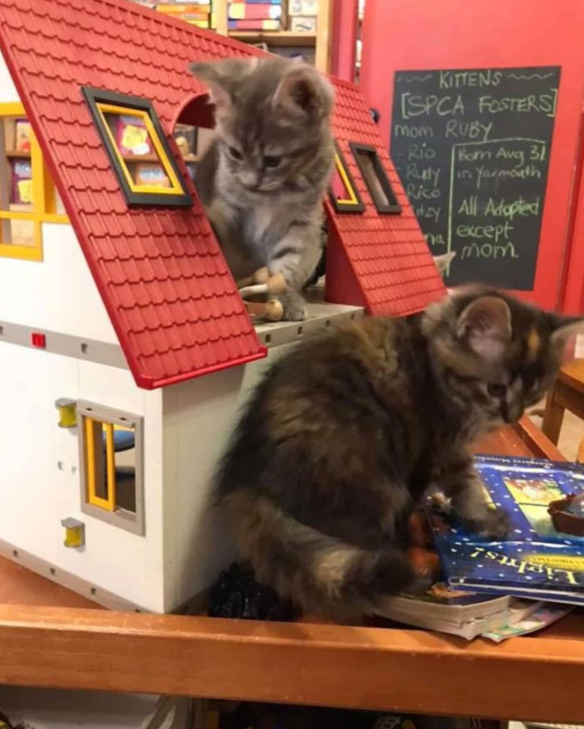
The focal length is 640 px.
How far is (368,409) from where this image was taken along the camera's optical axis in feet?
2.64

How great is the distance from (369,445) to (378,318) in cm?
24

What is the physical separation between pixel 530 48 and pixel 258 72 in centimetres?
206

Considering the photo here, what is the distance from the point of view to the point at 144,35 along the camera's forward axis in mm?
856

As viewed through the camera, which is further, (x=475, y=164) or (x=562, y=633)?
(x=475, y=164)

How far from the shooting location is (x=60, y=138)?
0.67 meters

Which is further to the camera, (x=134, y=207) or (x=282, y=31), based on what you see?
(x=282, y=31)

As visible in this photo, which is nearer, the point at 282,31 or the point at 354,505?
the point at 354,505

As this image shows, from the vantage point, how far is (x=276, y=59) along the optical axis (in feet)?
3.26

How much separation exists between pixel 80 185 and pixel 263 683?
58cm

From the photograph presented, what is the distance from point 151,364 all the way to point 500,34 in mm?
2499

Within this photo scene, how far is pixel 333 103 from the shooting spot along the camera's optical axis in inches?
39.8

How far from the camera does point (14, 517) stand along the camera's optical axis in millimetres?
903

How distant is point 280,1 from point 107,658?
2613 mm

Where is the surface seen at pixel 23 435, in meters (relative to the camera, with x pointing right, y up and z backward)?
(-0.36, -0.10, -0.86)

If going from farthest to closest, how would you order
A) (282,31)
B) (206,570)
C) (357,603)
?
(282,31) → (206,570) → (357,603)

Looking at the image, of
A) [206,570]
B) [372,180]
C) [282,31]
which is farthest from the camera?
[282,31]

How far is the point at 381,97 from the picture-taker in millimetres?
2758

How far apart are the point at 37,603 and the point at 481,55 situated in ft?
8.54

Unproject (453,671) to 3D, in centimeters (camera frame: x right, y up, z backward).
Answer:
(18, -33, -69)

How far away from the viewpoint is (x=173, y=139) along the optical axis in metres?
0.82

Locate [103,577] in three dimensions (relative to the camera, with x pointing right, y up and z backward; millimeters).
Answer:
(-235, -266, -799)

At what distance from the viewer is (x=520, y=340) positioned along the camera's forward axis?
2.67ft
